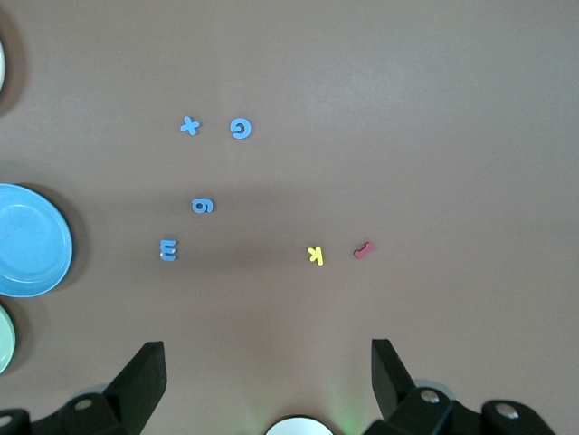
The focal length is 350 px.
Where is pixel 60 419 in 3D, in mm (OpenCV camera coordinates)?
(-66, 57, 99)

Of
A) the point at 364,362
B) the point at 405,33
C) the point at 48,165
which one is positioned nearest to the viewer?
the point at 405,33

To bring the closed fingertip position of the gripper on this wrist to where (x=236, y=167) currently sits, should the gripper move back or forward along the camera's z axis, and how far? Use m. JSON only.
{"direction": "forward", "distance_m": 0.408}

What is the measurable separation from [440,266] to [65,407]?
59.9 cm

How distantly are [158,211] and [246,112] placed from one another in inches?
8.73

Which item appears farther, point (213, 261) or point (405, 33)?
point (213, 261)

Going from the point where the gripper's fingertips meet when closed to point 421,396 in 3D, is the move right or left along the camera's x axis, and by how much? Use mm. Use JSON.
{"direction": "right", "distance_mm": 49}

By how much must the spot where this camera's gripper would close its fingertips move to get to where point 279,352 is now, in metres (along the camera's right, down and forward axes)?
(-0.013, 0.190, 0.488)

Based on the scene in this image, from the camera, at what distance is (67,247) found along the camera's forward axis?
1.945ft

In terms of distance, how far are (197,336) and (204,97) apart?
423mm

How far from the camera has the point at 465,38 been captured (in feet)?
1.703

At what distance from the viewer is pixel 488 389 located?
2.164 feet

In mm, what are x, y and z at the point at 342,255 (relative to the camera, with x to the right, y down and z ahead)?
(87, 62, 604)

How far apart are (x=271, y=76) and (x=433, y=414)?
52.5 cm

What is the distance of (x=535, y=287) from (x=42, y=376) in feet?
3.075

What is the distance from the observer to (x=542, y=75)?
1.734ft

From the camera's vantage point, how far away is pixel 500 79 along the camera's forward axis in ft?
1.742

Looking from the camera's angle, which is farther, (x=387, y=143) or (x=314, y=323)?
(x=314, y=323)

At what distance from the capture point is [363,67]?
0.532 meters

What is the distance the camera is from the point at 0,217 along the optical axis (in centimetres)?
59.1

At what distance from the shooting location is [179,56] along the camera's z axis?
1.752 feet

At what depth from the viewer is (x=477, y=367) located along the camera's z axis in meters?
0.649

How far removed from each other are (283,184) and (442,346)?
1.370 ft

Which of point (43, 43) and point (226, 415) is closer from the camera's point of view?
point (43, 43)

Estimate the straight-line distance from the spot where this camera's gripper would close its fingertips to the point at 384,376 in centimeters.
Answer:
5.9

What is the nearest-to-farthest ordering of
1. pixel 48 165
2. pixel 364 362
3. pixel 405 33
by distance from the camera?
pixel 405 33
pixel 48 165
pixel 364 362

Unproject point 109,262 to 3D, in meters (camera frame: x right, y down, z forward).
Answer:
(-0.323, 0.077, 0.615)
